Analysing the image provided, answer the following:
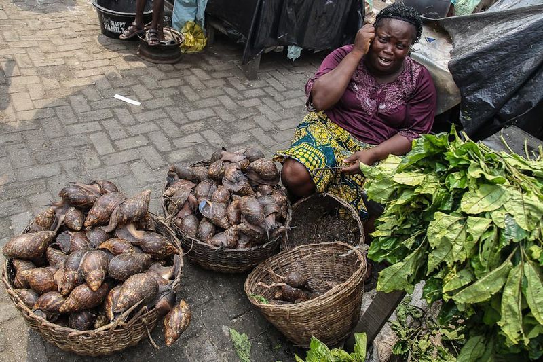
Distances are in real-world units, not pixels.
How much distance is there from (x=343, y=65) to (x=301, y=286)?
1.59 metres

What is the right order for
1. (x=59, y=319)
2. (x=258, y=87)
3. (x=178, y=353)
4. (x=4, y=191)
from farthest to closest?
1. (x=258, y=87)
2. (x=4, y=191)
3. (x=178, y=353)
4. (x=59, y=319)

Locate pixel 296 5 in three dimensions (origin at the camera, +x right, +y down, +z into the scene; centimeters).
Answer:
(32, -220, 502)

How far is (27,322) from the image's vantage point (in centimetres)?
197

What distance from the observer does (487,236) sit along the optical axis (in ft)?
4.23

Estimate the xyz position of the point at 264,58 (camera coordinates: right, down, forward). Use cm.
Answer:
(-10, -180, 588)

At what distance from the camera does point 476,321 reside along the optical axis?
1.48 metres

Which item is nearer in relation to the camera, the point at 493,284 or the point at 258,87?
the point at 493,284

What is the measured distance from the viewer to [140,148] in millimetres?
3846

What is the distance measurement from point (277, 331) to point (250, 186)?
39.7 inches

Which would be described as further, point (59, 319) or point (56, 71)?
point (56, 71)

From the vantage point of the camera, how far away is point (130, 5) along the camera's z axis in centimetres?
580

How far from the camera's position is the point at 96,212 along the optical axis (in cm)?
230

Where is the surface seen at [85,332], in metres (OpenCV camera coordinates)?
(-0.85, 0.69, 1.83)

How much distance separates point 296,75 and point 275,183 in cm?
312

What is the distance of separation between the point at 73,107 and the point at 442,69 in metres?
3.56

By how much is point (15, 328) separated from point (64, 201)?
0.79m

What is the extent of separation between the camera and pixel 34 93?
4.23m

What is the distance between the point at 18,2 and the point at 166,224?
5.51m

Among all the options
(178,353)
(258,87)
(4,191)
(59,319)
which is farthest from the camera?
(258,87)

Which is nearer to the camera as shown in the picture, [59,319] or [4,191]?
[59,319]

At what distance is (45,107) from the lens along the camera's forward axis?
409 cm

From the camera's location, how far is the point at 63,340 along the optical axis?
1901 mm
